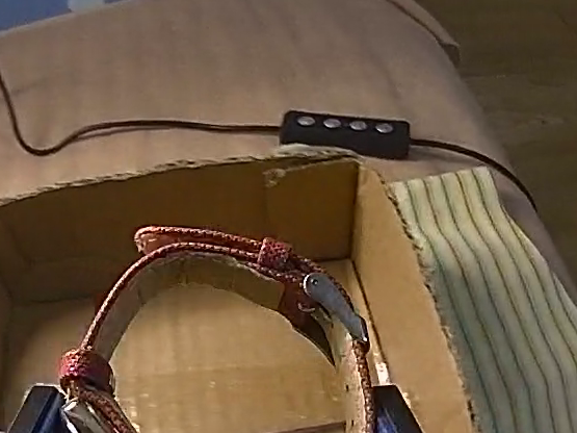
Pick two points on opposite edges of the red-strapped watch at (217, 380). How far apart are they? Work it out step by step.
Real size ≈ 5.4 cm
Edges: (64, 395), (369, 366)
Size in the image = √((369 - 64)² + (395 - 366)²) = 306 px
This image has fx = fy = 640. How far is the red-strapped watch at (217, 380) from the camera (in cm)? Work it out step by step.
Depth = focal length · real size / size in the image = 640 · 5.4 / 306 = 11.3 cm
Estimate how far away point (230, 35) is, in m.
0.420
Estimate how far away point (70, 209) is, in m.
0.246
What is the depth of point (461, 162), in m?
0.320
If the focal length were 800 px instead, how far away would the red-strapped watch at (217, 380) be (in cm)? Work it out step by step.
Depth = focal length · real size / size in the image = 800 · 5.4 / 306 = 14.1 cm
